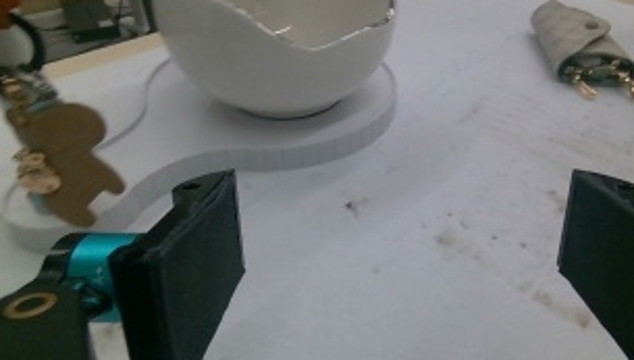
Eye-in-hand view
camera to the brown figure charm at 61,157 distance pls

About 7.5 inches

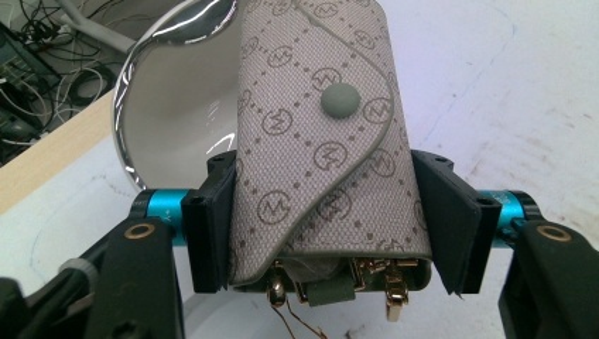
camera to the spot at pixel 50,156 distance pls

About 11.0 inches

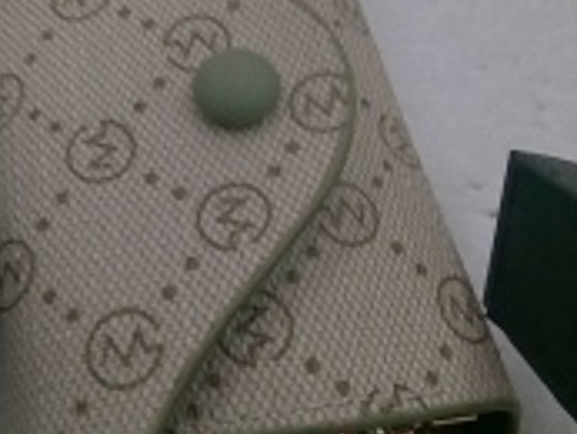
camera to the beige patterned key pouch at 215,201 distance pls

About 3.2 inches

